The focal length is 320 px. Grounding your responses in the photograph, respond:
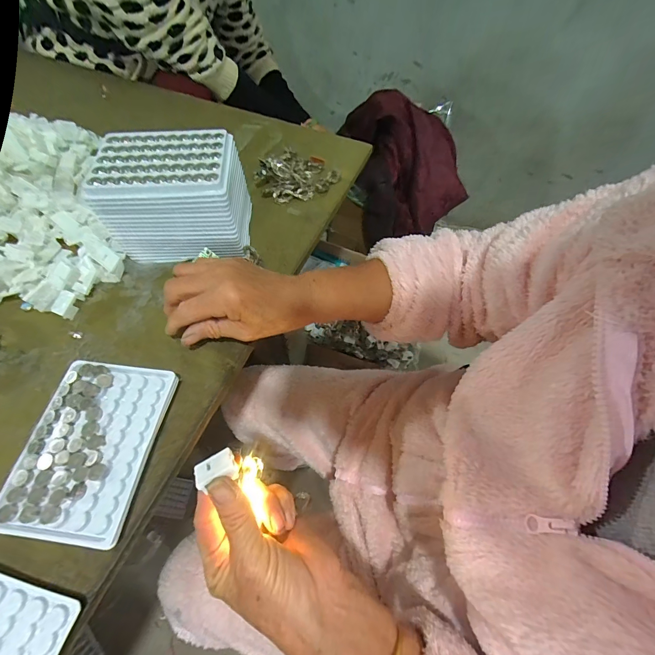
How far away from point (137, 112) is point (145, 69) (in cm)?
22.2

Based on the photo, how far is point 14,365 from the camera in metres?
0.30

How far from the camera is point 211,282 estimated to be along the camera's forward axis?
0.900 ft

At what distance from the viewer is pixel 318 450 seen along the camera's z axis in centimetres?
47.8

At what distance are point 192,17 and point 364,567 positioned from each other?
2.861ft

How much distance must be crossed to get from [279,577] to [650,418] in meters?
0.23

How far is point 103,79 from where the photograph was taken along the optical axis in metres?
0.56

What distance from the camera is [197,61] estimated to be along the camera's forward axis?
0.59 meters

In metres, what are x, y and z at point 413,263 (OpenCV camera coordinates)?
(0.087, -0.065, 0.326)

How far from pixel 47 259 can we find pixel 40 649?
0.34 metres

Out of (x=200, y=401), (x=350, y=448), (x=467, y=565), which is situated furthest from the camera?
(x=350, y=448)

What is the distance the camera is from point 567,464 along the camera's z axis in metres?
0.20

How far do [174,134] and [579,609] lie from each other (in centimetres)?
46.4

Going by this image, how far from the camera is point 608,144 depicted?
3.154 feet

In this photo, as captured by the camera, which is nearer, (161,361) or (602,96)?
(161,361)

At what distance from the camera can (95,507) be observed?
236 mm

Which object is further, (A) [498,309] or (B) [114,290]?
(B) [114,290]

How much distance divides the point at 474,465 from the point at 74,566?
29.4cm

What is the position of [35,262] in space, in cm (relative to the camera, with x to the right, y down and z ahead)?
(-31.0, -6.9, 34.3)

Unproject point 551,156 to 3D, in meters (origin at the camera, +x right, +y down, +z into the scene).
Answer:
(0.688, -0.524, 0.990)

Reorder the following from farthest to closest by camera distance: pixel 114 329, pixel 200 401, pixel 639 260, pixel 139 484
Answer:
1. pixel 114 329
2. pixel 200 401
3. pixel 139 484
4. pixel 639 260

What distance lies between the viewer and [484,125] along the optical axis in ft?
3.43

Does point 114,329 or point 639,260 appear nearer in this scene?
point 639,260
